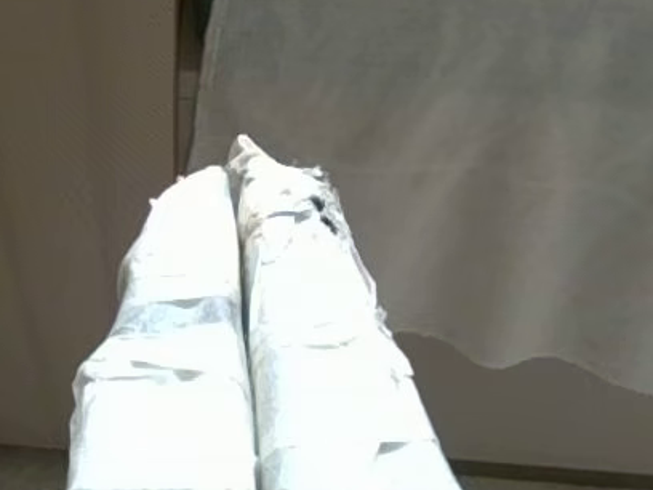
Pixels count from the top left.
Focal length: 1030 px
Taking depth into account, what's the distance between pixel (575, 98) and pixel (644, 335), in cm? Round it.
I'd say 17 cm.

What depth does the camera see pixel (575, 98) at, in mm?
About 375 mm.

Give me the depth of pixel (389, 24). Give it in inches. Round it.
14 in.

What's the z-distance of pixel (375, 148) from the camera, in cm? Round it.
I'd say 39 cm.

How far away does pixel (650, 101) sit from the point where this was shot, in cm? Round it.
Maybe 38 cm.

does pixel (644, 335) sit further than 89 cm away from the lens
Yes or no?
no

